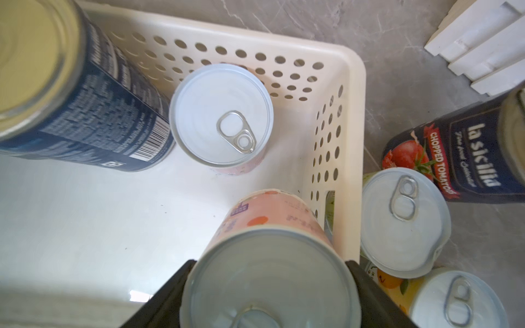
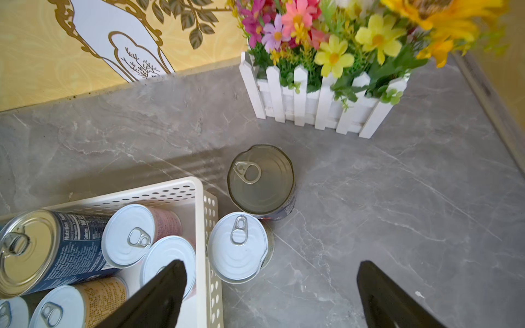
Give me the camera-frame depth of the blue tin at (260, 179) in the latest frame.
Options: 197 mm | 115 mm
197 mm

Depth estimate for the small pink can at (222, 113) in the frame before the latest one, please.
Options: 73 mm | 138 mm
138 mm

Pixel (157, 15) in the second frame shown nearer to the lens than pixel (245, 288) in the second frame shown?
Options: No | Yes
No

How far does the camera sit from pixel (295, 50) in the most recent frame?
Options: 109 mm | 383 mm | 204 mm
204 mm

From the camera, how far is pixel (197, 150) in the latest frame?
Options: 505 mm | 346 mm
346 mm

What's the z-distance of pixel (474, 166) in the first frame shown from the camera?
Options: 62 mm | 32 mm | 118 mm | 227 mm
118 mm

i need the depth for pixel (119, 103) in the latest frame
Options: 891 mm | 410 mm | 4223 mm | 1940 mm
410 mm

